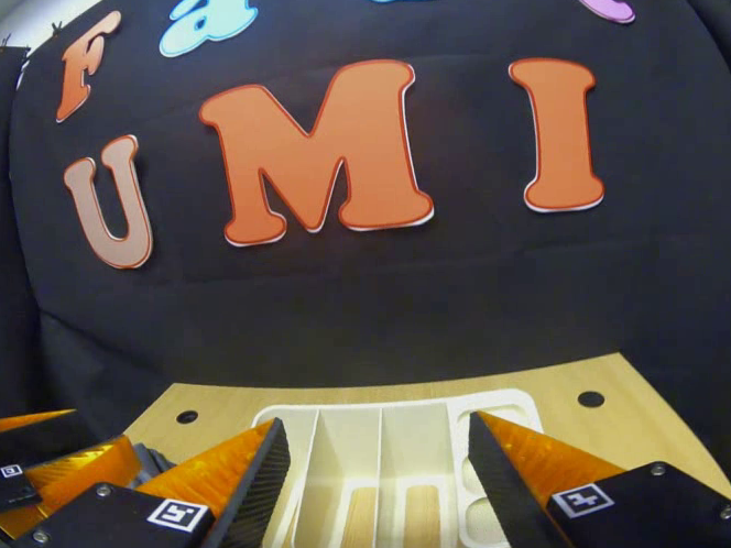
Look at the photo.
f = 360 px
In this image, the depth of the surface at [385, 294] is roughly 0.602 m.
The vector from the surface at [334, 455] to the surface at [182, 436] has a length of 0.377 m.
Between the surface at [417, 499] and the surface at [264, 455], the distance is 0.402 m.
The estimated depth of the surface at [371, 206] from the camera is 0.531 m.
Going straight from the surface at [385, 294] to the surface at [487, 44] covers 0.509 m.
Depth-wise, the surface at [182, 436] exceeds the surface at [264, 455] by 0.469 m.
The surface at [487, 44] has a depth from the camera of 0.411 m.
